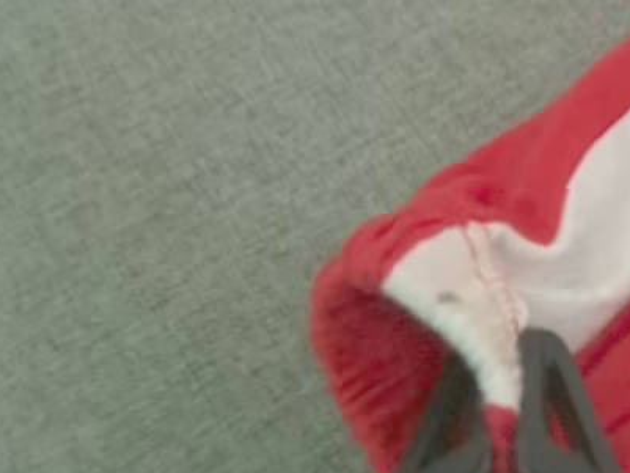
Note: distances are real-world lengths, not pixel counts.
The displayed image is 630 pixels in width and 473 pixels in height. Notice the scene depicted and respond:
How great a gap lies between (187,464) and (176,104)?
64 millimetres

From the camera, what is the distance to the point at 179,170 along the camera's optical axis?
0.142 meters

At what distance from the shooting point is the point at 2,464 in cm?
12.4

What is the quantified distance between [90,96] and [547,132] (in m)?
0.082

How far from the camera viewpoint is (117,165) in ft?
0.472

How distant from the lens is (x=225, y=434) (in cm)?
12.0

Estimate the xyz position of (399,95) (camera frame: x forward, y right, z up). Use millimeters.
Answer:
(143, 16, 25)

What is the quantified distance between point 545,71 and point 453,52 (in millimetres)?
18

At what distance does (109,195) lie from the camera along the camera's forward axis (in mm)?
141

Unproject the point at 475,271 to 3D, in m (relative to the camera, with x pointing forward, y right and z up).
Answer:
(0.102, 0.022, -0.004)

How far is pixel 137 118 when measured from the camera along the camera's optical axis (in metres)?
0.148

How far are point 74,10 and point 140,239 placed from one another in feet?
0.170

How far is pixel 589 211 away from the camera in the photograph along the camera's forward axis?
110 millimetres

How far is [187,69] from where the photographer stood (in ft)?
0.497

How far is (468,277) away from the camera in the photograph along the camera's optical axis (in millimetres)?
102

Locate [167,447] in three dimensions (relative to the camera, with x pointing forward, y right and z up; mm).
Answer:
(120, -22, -32)

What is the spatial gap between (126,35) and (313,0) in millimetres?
35

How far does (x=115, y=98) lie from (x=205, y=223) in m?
0.031
